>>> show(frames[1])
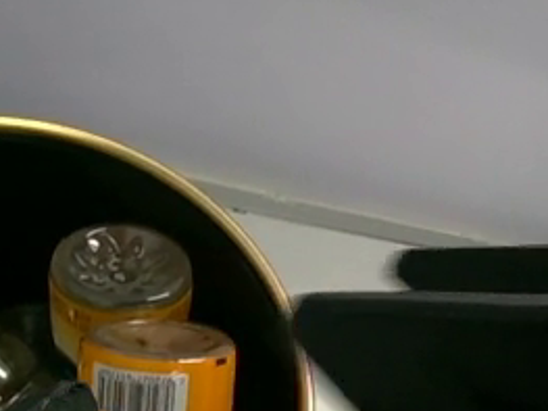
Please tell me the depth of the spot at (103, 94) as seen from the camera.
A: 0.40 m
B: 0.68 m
B

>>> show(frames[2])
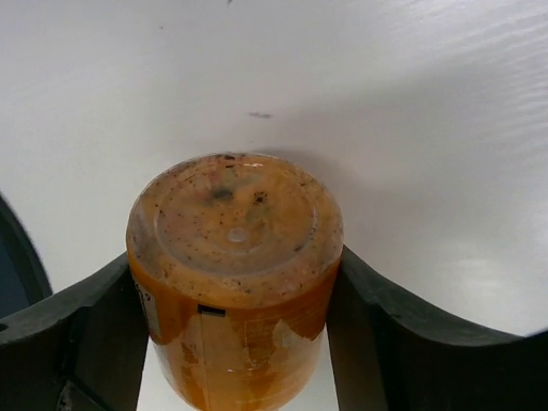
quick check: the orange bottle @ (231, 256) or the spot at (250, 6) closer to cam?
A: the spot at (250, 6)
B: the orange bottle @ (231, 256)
B

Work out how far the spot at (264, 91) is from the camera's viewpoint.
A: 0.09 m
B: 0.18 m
B

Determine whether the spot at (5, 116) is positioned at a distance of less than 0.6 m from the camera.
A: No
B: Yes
B

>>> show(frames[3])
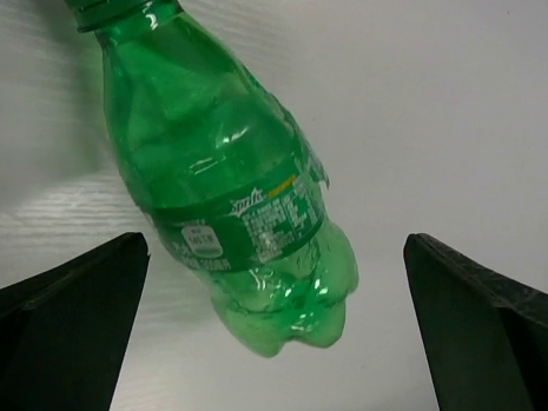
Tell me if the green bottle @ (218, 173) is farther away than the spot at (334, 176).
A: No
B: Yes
A

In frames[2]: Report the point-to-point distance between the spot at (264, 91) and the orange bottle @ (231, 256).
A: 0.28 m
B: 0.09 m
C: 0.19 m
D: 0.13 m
B

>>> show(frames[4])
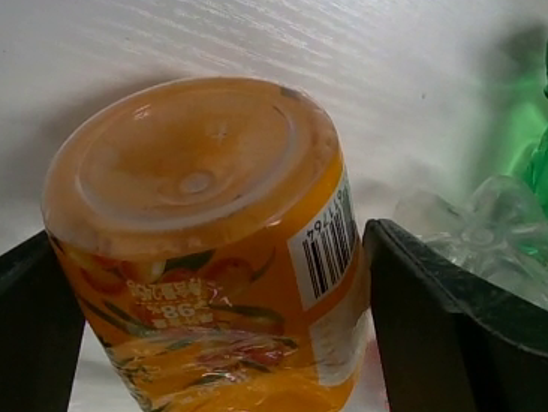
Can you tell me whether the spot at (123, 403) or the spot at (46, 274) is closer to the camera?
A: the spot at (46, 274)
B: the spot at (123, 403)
A

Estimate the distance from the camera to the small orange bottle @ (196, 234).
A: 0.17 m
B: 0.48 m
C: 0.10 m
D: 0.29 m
C

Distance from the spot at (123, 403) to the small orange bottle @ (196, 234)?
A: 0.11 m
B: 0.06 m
A

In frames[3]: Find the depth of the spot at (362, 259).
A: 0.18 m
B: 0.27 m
B

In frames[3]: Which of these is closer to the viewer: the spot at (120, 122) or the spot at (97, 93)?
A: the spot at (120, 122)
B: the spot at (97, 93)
A

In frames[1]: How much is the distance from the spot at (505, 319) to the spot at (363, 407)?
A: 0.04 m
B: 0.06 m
A

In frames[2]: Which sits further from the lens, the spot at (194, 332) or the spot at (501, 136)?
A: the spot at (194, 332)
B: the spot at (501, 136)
B

